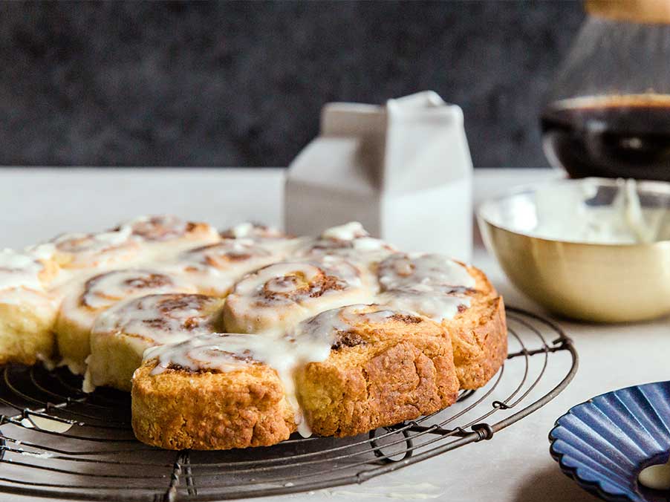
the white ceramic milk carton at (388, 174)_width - 7.7 centimeters
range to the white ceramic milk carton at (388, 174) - 84.4 centimeters
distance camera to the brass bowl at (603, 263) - 74.9 centimeters
